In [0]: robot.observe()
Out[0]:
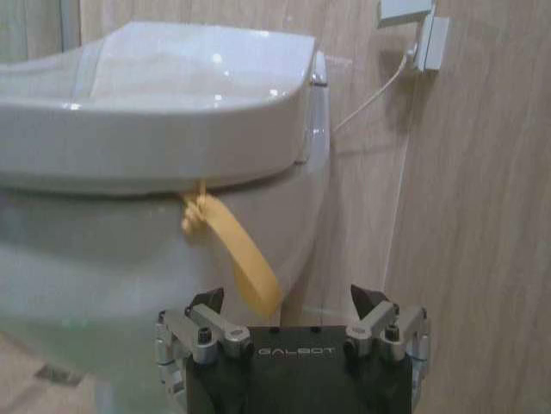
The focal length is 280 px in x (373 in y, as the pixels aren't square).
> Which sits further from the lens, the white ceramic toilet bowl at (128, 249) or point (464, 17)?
point (464, 17)
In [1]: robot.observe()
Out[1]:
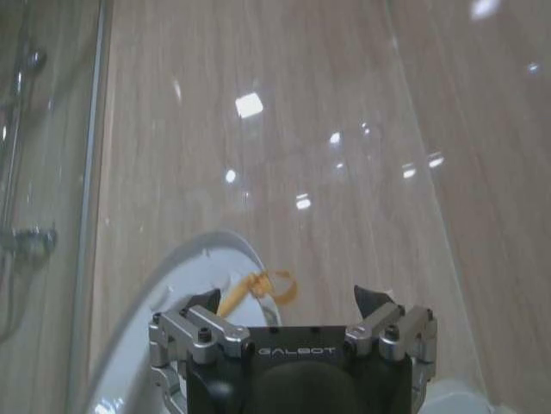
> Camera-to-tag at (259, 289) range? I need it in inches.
17.5
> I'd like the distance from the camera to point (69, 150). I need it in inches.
43.2
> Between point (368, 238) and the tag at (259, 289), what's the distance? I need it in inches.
14.6
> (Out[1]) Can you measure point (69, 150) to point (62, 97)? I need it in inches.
9.2
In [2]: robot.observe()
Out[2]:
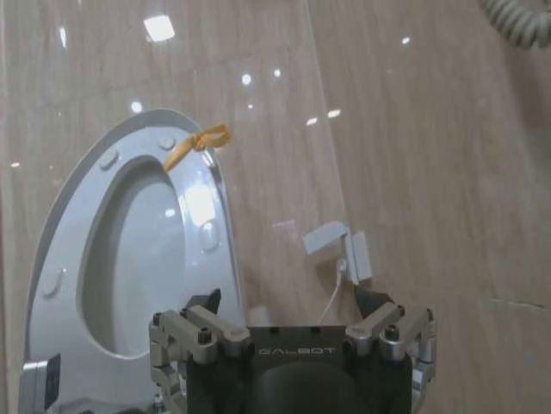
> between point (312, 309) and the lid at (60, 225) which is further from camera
point (312, 309)
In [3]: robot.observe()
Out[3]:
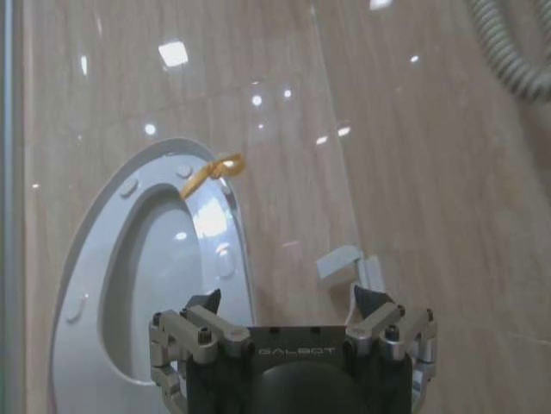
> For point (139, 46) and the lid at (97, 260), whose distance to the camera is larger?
point (139, 46)
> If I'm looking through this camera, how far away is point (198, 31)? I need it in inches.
40.0
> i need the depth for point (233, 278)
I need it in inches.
19.7
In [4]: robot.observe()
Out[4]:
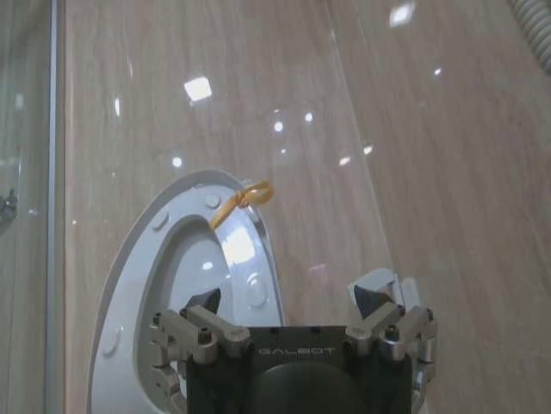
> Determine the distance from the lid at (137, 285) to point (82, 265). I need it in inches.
19.6
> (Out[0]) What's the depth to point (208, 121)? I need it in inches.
8.9
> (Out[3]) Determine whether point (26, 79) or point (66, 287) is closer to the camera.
point (66, 287)
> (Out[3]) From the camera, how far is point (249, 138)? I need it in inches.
37.5
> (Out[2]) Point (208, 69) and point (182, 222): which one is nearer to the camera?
point (182, 222)
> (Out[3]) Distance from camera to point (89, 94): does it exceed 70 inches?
no
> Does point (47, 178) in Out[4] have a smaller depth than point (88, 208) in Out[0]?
no
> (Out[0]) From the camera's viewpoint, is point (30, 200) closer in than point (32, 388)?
yes
